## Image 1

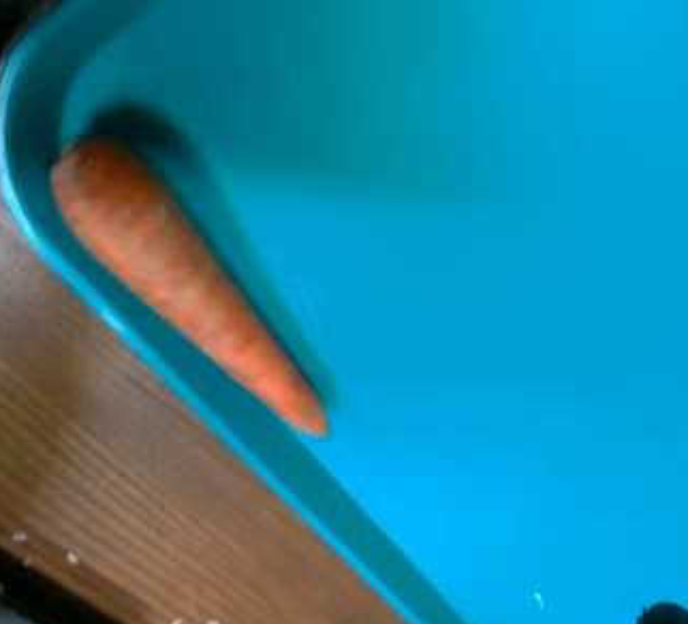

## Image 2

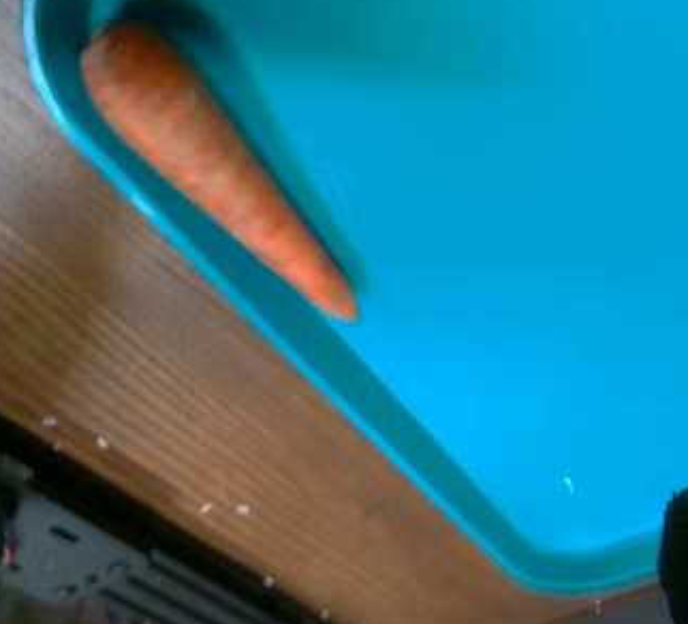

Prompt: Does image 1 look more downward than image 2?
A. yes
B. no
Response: B

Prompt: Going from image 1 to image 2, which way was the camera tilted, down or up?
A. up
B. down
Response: B

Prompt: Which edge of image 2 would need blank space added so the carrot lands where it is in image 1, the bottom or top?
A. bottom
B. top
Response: B

